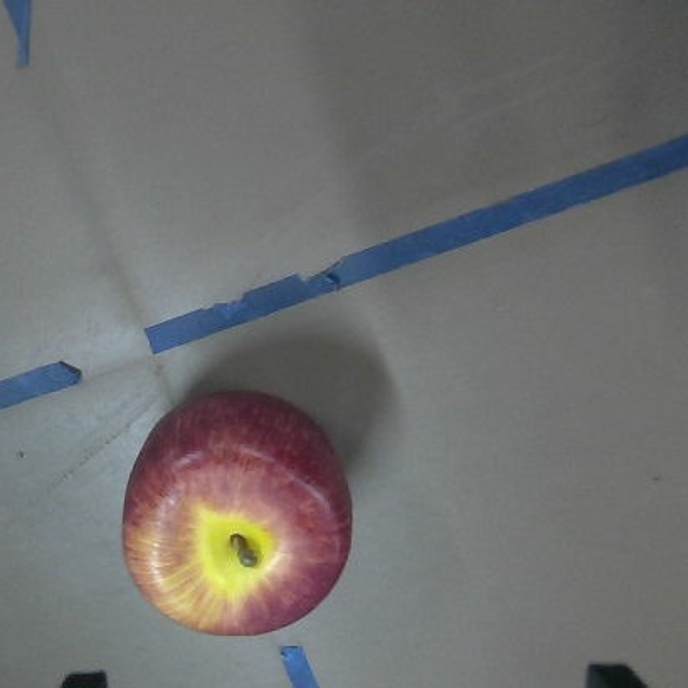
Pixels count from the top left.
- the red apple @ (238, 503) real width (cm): 7
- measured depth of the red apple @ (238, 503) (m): 0.23
